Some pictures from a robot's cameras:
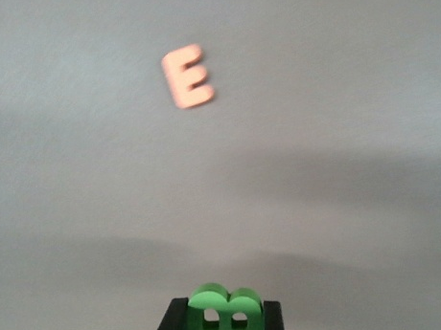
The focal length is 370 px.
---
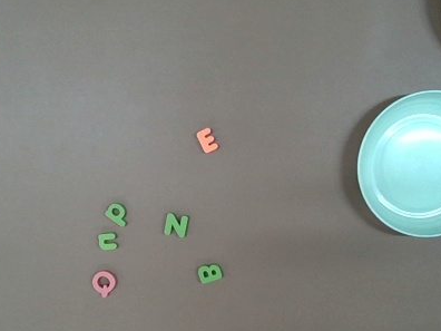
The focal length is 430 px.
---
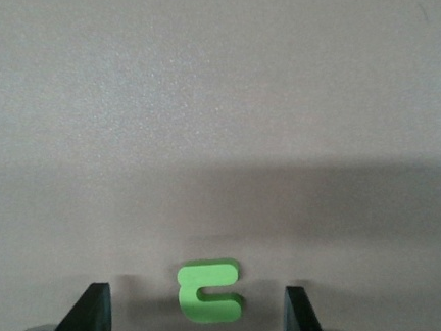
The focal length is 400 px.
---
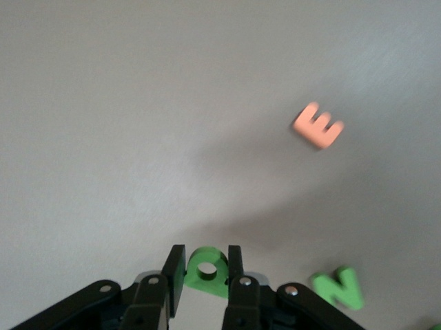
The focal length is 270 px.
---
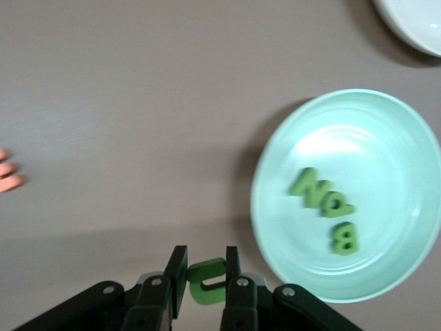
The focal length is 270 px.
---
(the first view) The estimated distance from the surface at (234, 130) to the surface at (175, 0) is 81 mm.
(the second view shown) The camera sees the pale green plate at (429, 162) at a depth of 615 mm.
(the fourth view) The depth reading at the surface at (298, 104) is 208 mm.
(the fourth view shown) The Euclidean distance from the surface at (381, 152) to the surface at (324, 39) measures 98 mm.
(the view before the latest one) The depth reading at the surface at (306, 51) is 207 mm.
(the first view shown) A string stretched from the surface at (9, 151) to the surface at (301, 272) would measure 198 mm.
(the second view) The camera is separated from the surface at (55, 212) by 605 mm.
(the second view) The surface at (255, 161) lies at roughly 611 mm from the camera.
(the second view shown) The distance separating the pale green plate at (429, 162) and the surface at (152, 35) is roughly 423 mm.
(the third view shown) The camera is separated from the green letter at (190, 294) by 157 mm.
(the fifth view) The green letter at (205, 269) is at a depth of 154 mm.
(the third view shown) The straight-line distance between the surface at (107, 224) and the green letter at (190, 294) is 45 mm.
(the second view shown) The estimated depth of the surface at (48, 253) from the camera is 607 mm.
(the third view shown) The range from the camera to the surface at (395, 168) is 156 mm.
